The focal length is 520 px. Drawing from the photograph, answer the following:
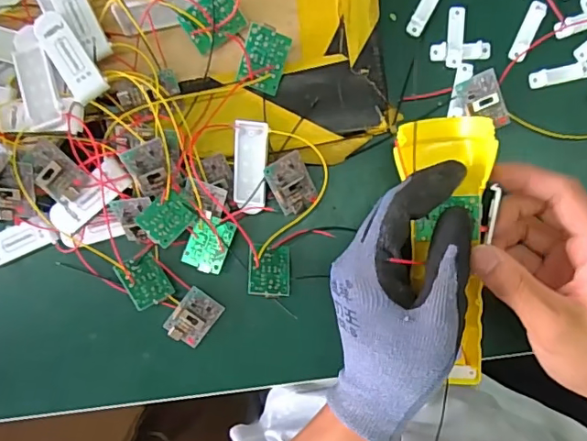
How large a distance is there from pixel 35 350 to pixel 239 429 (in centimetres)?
23.2

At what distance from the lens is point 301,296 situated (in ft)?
1.151

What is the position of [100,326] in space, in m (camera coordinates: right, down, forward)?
(-0.133, 0.075, 0.359)

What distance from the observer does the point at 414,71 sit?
0.341m

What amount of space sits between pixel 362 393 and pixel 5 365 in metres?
0.257

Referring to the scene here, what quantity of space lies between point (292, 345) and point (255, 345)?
25 millimetres

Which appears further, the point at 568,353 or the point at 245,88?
the point at 245,88

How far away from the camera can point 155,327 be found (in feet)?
1.160

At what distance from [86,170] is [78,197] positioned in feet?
0.066

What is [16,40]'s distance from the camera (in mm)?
334

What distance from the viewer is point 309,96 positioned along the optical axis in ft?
1.094

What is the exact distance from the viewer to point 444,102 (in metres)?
0.339

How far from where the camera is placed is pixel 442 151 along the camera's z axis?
0.957 ft

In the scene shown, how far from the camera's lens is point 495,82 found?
1.076 ft

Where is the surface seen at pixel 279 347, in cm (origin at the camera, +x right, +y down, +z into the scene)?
(-0.9, 8.8, 35.1)

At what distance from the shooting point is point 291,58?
33.3 centimetres

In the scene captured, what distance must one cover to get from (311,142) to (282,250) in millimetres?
72

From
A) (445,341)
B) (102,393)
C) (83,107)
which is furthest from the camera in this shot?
(102,393)

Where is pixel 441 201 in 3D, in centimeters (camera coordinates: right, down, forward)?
(8.1, -0.9, 27.9)

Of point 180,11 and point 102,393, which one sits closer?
point 180,11

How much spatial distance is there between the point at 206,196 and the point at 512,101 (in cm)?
20.3

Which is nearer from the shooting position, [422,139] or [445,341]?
[445,341]

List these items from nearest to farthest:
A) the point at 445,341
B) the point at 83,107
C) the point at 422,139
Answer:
1. the point at 445,341
2. the point at 422,139
3. the point at 83,107
